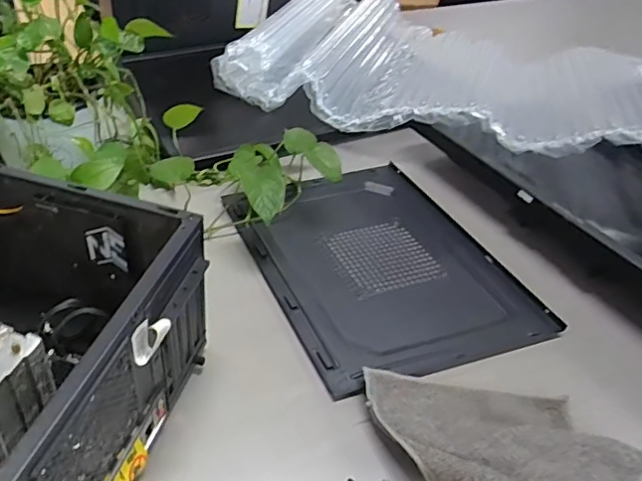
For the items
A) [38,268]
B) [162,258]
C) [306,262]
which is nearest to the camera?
[162,258]

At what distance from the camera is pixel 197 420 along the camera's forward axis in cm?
48.5

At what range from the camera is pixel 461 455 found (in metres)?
0.474

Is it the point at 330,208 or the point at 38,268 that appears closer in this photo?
the point at 38,268

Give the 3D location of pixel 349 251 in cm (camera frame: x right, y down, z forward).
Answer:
(3.1, 1.4, 70.5)

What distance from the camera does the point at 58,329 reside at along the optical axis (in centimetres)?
48.8

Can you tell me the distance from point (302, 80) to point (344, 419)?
0.536 metres

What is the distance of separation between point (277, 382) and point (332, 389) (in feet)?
0.175

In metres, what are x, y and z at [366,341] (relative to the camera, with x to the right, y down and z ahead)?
(0.043, 0.103, 0.582)

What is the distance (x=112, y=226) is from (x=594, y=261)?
0.521 m

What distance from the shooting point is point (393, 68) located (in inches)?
40.54

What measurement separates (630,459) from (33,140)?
64.8cm

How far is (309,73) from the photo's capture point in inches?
34.07

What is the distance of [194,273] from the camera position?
445 millimetres

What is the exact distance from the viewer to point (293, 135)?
0.724 m

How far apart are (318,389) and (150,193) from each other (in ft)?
1.236

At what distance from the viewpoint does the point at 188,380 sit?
0.512 meters

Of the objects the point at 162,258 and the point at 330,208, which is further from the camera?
the point at 330,208

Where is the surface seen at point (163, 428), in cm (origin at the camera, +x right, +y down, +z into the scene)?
(-13.8, 16.6, 46.7)

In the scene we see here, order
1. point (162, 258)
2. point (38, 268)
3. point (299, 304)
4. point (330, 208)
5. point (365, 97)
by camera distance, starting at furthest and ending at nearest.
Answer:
point (365, 97)
point (330, 208)
point (299, 304)
point (38, 268)
point (162, 258)

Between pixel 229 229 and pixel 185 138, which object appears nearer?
pixel 229 229

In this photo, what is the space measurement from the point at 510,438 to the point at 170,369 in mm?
288

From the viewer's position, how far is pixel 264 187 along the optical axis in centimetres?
62.8
